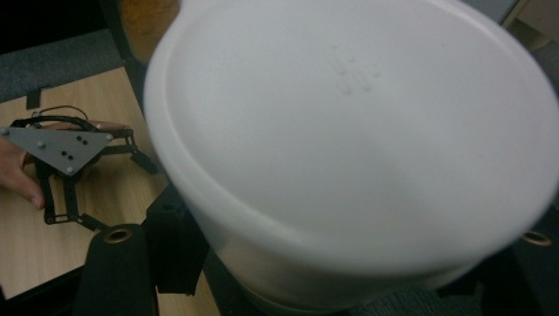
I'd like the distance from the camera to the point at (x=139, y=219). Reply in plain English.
The depth of the point at (x=139, y=219) is 394 mm.
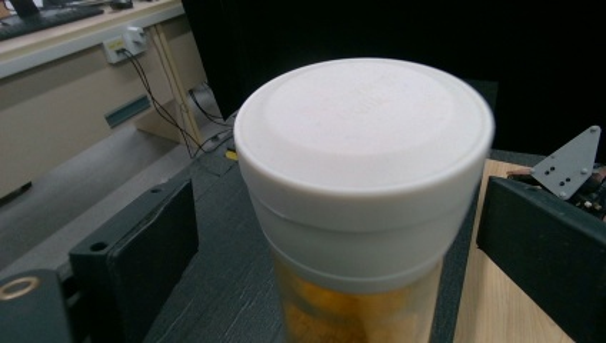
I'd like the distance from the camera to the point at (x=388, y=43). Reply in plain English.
The depth of the point at (x=388, y=43) is 1007 mm.
